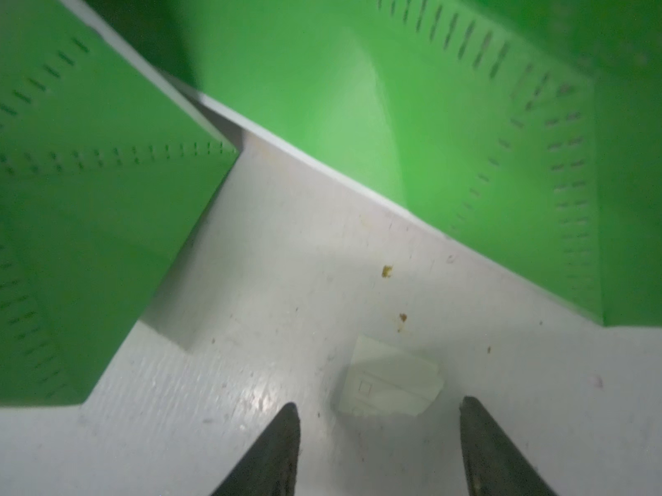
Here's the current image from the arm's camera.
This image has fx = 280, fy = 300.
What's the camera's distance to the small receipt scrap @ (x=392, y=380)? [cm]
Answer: about 10.1 cm
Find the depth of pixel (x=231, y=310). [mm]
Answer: about 126 mm
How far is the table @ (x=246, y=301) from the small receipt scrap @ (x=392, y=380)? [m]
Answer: about 0.068 m
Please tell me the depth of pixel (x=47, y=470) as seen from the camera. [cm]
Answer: about 14.2 cm
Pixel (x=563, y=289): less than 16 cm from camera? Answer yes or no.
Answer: yes
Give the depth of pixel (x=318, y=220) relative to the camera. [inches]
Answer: about 4.7 in
